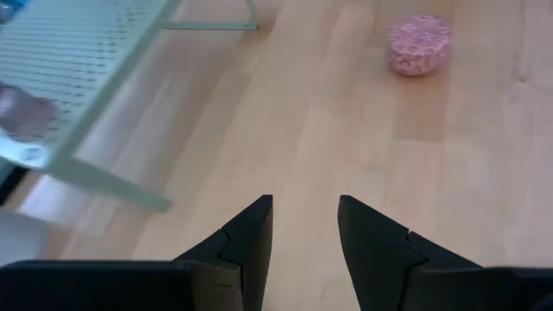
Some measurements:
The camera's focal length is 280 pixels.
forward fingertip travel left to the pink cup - 215 mm
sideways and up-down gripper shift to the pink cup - Right 134 mm, up 69 mm
